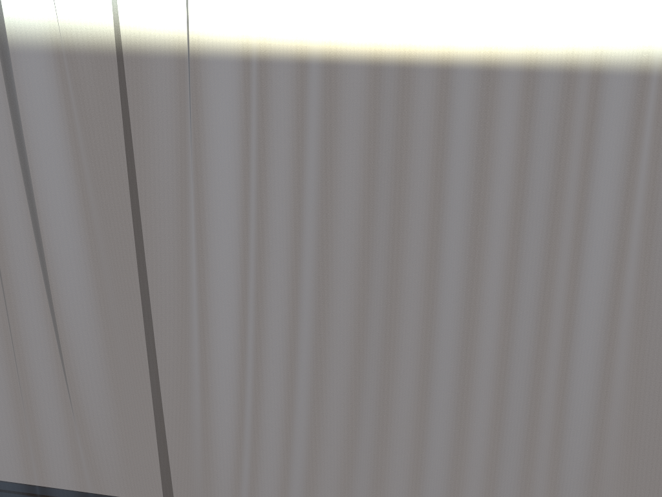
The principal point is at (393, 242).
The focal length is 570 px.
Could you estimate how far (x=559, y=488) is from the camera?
1.20m

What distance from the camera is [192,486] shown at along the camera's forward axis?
1.30m

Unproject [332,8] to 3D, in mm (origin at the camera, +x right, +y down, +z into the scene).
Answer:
(-99, -381, 924)

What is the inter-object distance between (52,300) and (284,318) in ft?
1.54

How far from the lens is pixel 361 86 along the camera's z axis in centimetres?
100

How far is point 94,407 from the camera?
1.25 m

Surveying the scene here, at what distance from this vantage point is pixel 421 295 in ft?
3.68

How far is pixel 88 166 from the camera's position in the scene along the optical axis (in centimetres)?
111

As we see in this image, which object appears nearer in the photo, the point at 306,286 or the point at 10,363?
the point at 306,286

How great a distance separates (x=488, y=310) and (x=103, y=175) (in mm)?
784

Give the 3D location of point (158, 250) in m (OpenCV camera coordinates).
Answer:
(-0.47, 0.02, 1.14)

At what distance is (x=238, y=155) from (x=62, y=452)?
0.85 metres

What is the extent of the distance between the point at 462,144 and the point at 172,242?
61 centimetres

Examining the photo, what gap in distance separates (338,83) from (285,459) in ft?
2.74

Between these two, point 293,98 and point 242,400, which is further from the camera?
point 242,400

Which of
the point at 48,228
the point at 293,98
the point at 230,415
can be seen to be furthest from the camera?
the point at 230,415

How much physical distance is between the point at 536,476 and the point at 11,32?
1.30m

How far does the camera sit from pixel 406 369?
3.77 feet

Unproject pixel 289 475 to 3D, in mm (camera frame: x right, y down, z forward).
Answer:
(-235, 524, 1284)

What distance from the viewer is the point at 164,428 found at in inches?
49.5

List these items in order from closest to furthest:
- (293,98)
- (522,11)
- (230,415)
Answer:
(522,11) < (293,98) < (230,415)

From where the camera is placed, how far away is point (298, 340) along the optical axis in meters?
1.19

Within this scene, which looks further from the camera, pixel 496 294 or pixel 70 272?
pixel 70 272
